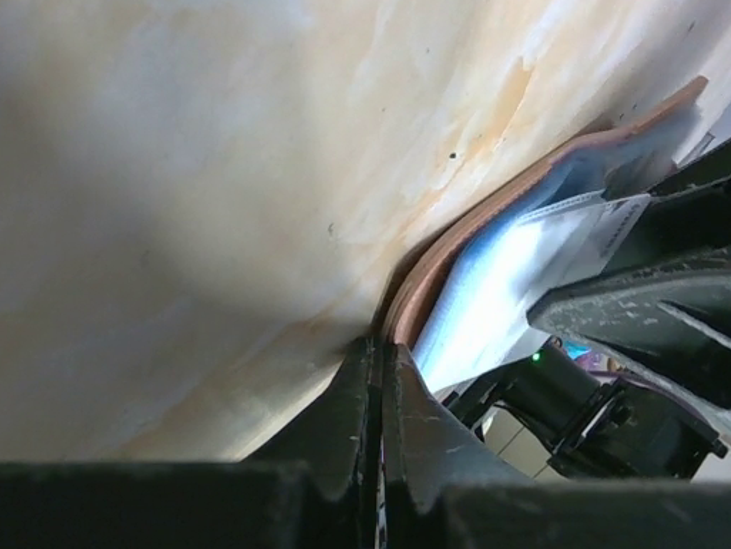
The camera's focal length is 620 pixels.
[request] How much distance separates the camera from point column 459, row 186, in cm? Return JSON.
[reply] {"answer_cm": 12.5}
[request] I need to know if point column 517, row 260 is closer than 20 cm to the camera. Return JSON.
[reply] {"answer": true}
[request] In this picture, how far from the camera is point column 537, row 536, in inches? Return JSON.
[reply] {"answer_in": 1.2}
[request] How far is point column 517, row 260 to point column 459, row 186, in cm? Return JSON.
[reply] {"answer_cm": 5.1}
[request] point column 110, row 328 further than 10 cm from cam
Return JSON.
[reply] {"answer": false}
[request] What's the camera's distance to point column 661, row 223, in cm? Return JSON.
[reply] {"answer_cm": 19.8}
